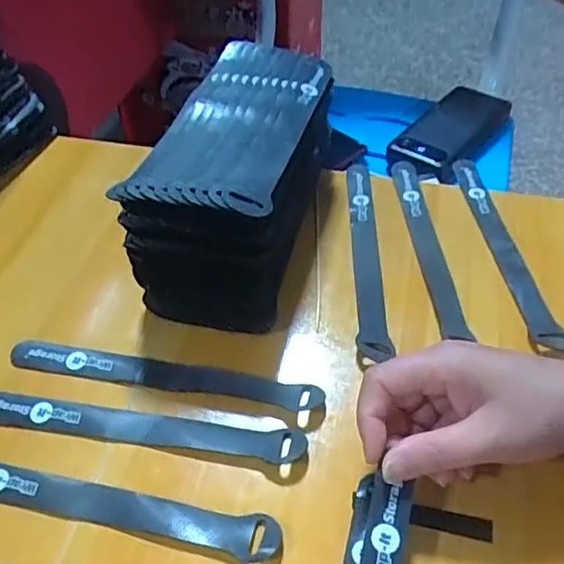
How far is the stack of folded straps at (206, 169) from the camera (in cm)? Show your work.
Endpoints: (254, 43), (171, 320)
Actual size: about 20.6 cm
Size in pixels = sqrt((254 - 171)^2 + (320 - 43)^2) = 289 px
Focal length: about 580 px
Depth = focal length * actual size / size in pixels = 580 * 20.6 / 289 = 41.3 cm
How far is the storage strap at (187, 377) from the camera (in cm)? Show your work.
Endpoints: (11, 351), (324, 401)
Actual size: about 19.9 cm
Size in pixels = sqrt((324 - 11)^2 + (401 - 351)^2) = 317 px
Depth = focal length * actual size / size in pixels = 580 * 19.9 / 317 = 36.4 cm
